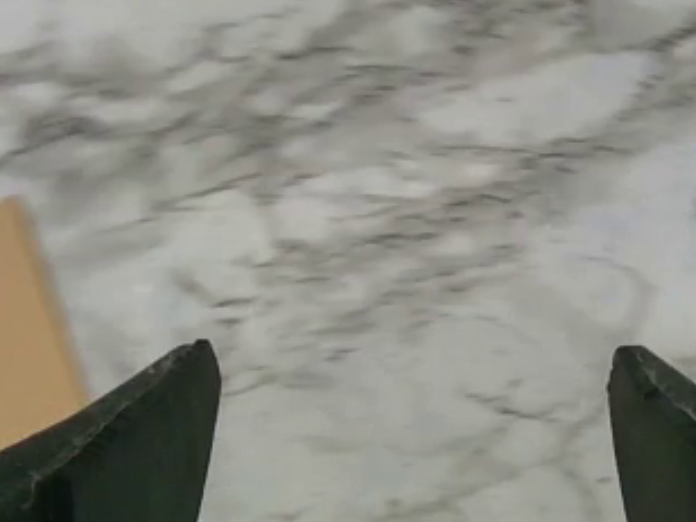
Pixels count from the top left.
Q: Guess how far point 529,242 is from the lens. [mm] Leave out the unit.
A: 286
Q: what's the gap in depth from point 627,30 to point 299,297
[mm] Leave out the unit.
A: 42
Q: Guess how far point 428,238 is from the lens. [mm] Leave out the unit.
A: 298
